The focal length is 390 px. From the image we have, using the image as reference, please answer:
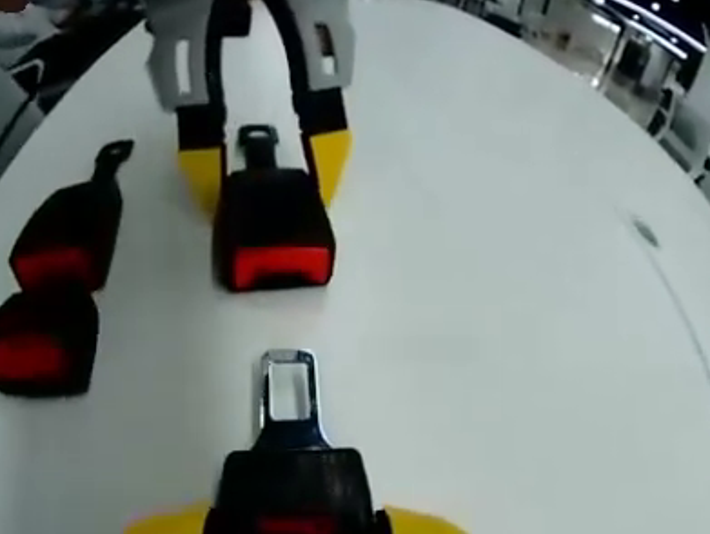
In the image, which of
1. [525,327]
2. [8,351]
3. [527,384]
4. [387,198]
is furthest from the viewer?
[387,198]

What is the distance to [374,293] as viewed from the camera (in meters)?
0.192

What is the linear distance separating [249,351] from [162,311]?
0.047 m

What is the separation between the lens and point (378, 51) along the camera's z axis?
51.2 cm

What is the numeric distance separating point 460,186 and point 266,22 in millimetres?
535

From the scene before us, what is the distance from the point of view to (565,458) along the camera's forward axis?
0.152 metres

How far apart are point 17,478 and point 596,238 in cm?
41.5

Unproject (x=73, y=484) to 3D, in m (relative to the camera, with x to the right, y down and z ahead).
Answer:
(-0.107, 0.080, 0.100)

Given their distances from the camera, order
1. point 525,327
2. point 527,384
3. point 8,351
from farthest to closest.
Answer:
point 525,327
point 527,384
point 8,351

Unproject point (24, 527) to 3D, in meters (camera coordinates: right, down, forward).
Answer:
(-0.126, 0.097, 0.080)

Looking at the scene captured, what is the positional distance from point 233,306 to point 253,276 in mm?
18

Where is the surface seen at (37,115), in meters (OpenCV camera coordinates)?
(-0.323, -0.190, 0.289)

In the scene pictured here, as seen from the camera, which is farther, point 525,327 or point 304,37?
point 525,327

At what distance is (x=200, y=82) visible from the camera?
0.152 metres

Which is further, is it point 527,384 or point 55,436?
point 527,384

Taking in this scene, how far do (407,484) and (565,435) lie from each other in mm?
92

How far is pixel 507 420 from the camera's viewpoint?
160 mm

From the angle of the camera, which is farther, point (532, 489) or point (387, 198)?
point (387, 198)

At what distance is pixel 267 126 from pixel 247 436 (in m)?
0.219

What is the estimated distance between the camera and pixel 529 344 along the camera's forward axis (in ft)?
0.631

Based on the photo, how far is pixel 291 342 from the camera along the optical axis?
164 mm

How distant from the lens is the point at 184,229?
19.9cm

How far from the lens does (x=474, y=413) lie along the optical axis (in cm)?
15.9
